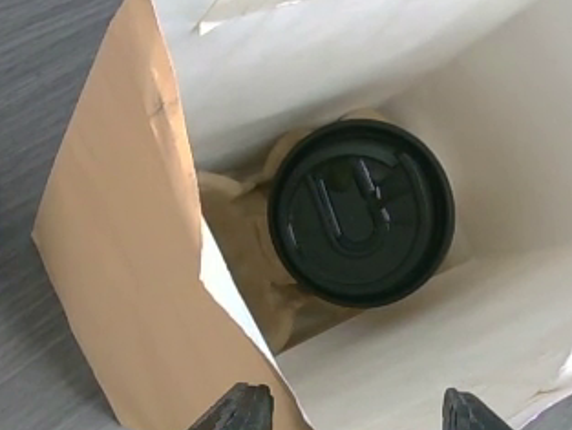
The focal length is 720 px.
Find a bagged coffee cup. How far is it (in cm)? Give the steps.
Location: (360, 213)
Opposite edges: (360, 119), (360, 308)
Span in the image = 308 - 119 = 189 px
Real span ~ 8.6 cm
Depth = focal length * real span / span in the image = 720 * 8.6 / 189 = 32.8 cm
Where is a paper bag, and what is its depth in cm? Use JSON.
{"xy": [479, 88], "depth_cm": 34.8}
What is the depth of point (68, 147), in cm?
21.9
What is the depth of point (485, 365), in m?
0.229
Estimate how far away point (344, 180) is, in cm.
32.6
